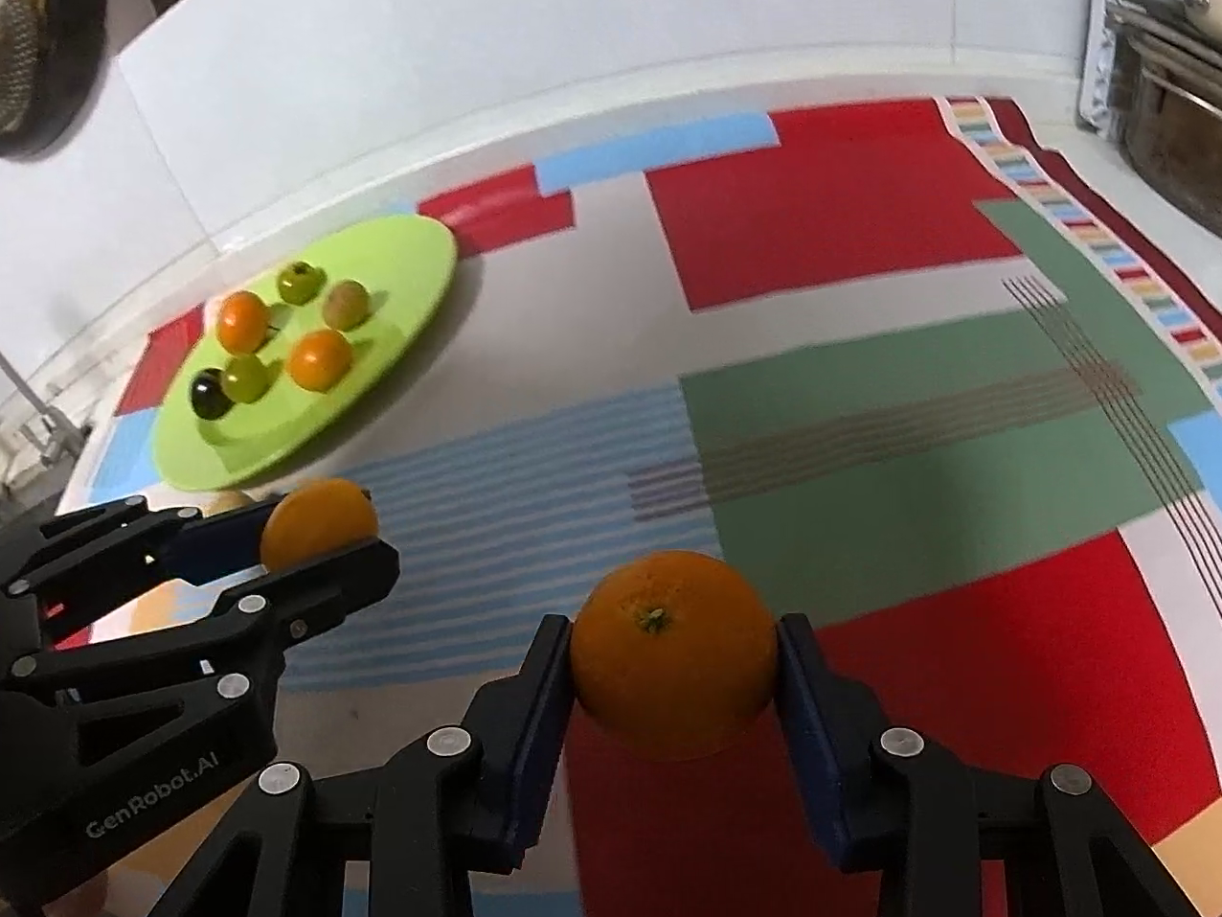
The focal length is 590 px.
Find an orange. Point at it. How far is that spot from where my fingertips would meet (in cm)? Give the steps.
Where the fingertips would meet: pixel (678, 633), depth ≈ 12.9 cm
Orange: pixel (672, 644), depth ≈ 9.4 cm
Forward = object depth - fingertip depth = 9.4 - 12.9 = -3.5 cm
Right of the fingertips ≈ -0.1 cm
Down from the fingertips ≈ -0.8 cm
Straight-line distance = √(forward² + right² + down²) = √((-3.5)² + (-0.1)² + (-0.8)²) = 3.6 cm
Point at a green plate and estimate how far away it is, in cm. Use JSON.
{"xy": [401, 260], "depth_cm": 30.4}
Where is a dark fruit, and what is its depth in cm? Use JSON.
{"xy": [210, 402], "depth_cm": 25.2}
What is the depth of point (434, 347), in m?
0.264
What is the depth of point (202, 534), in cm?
12.6
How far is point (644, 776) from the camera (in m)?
0.140
